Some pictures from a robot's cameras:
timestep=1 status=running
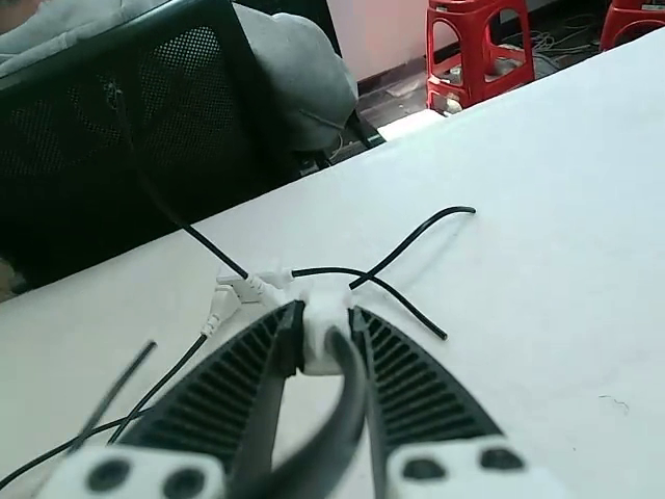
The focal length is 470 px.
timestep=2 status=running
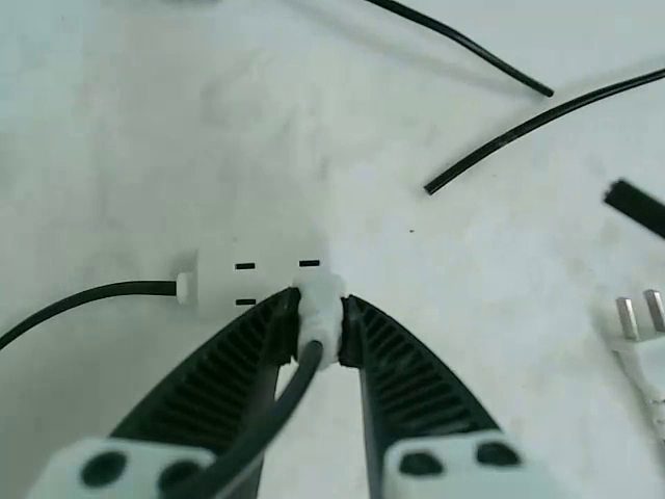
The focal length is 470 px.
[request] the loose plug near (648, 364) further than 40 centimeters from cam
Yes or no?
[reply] no
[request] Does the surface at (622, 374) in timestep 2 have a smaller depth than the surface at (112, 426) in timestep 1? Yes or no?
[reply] yes
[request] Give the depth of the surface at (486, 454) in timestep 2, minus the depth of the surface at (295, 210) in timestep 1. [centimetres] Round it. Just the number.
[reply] -35
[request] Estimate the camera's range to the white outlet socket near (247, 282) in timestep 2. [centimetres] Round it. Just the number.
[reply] 18
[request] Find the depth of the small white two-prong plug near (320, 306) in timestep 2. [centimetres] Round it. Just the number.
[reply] 13
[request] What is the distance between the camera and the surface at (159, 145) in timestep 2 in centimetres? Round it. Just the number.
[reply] 18
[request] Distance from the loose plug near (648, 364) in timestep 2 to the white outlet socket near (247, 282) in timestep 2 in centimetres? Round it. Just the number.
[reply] 16
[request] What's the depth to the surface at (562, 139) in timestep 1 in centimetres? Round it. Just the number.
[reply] 39
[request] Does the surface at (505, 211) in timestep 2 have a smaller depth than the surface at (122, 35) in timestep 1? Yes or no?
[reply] yes
